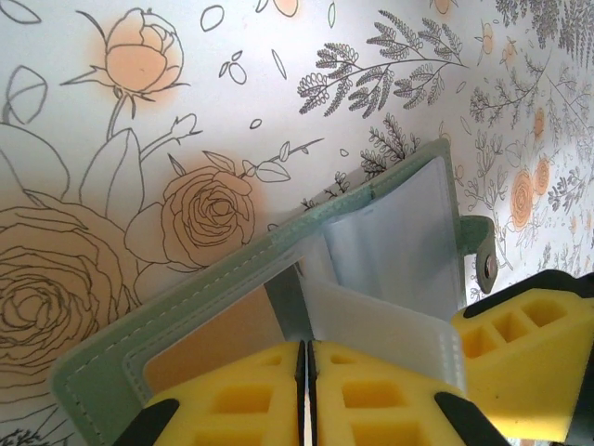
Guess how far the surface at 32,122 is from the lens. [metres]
0.068

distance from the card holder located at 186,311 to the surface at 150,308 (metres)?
0.008

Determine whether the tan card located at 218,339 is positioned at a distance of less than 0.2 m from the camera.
Yep.

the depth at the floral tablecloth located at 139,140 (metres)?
0.080

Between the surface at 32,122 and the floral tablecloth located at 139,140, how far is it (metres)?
0.019

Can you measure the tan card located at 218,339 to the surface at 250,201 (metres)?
0.037

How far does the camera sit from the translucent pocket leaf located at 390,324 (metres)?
0.089

